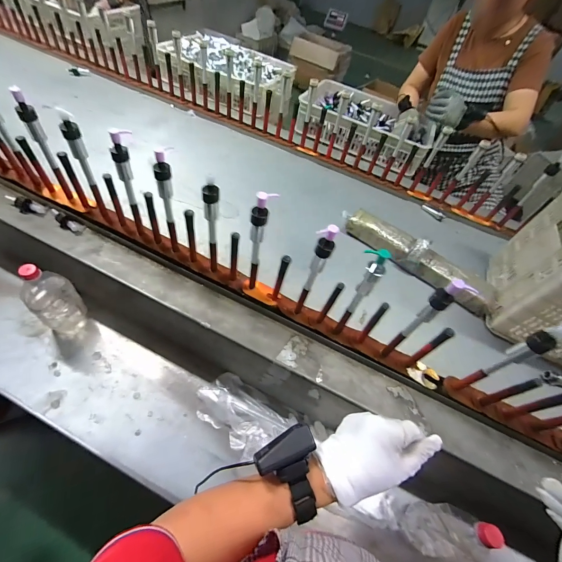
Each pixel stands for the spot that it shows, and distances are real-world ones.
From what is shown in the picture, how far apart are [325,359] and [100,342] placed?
55.4 cm

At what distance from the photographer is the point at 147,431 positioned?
624mm

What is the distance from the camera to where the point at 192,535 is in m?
0.287

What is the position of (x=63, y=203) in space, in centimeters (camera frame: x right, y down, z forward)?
(-52.5, -18.7, 69.1)

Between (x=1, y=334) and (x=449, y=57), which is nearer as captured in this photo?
(x=1, y=334)

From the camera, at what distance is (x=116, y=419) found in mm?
621

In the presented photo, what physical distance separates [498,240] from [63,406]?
1.278 meters

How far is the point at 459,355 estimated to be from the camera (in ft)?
2.453

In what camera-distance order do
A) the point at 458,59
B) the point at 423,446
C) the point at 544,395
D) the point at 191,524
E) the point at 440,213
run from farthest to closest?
the point at 458,59 > the point at 440,213 > the point at 544,395 > the point at 423,446 > the point at 191,524

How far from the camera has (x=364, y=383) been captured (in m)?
0.583

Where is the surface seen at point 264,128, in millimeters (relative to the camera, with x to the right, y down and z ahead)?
(-61, -556, 1044)

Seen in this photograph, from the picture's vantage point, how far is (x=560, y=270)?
601mm

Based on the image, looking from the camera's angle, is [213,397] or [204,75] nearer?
[213,397]

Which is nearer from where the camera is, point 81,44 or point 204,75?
point 204,75

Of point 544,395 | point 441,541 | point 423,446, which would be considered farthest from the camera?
point 544,395

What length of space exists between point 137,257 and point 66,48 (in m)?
1.150

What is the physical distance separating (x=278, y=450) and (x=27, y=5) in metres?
1.782

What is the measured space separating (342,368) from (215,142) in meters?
0.900

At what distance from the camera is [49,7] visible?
1.088m

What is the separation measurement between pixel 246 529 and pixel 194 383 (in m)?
0.438

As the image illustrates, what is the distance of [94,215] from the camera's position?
69.4 centimetres

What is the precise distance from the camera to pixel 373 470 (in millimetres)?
315

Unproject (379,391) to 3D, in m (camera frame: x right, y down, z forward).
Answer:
(0.199, 0.222, 0.578)
